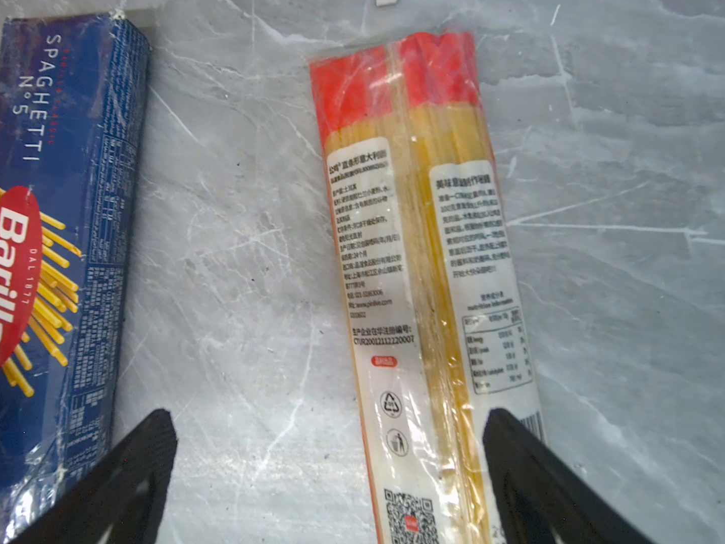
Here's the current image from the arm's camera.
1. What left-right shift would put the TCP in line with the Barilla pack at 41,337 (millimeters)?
The off-center distance of the Barilla pack at 41,337 from the gripper centerline is 141mm left.
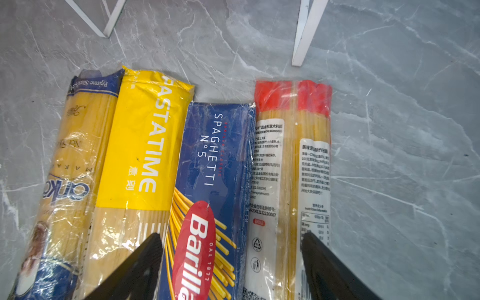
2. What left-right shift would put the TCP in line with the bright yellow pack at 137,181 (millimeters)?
The off-center distance of the bright yellow pack at 137,181 from the gripper centerline is 93mm left.
